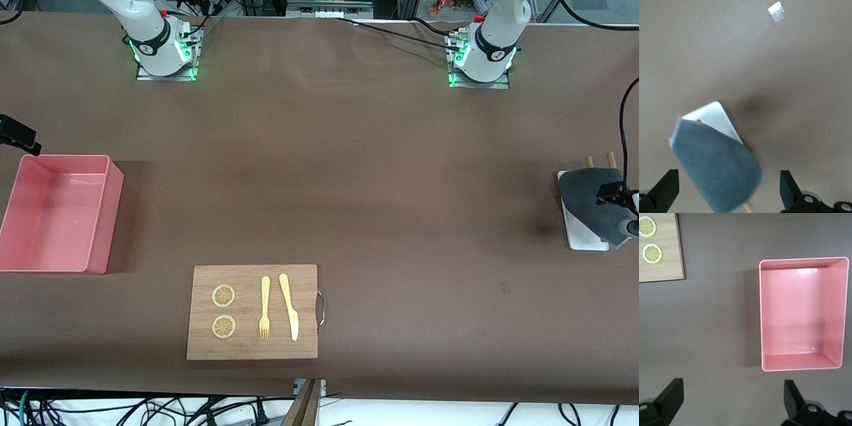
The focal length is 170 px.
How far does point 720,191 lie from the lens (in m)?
0.32

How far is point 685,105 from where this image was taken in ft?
1.34

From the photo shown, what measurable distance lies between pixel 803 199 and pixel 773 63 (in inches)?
12.38

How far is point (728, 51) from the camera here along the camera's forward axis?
372mm

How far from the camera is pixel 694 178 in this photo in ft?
0.99

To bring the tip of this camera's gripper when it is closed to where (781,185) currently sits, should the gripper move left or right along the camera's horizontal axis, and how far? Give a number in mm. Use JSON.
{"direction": "right", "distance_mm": 45}

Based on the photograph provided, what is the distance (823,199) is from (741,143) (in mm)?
302

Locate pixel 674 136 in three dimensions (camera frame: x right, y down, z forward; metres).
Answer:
(-0.118, 0.050, 0.282)

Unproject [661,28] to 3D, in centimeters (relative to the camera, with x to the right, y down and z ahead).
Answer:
(-17.7, -16.5, 35.7)

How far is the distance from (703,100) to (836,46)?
1.033 feet

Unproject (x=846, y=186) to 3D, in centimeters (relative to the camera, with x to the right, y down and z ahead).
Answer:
(27.8, 22.3, 47.6)

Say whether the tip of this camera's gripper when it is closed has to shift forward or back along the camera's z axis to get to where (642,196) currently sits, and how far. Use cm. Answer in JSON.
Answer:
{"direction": "back", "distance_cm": 5.9}

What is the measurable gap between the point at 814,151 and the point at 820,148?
0.059ft

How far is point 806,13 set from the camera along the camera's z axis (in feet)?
1.15

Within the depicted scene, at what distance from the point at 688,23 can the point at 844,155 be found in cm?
48.7

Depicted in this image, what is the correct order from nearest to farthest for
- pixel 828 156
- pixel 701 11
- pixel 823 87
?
pixel 701 11
pixel 823 87
pixel 828 156

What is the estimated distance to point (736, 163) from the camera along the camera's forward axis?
349 millimetres

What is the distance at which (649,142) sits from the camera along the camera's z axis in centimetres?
44.0

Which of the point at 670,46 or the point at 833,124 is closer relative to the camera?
the point at 670,46

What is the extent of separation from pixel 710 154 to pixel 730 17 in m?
0.28

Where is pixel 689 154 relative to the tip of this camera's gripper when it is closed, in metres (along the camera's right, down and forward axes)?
(-0.082, 0.019, 0.128)

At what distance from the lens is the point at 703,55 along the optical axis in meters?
0.37

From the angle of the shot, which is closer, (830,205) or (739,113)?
(739,113)

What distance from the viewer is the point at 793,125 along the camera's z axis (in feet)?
1.39

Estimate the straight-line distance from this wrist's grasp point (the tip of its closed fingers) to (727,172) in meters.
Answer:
0.18

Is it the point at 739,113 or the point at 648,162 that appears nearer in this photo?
the point at 739,113

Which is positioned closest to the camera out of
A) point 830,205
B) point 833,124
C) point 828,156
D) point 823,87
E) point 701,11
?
point 701,11
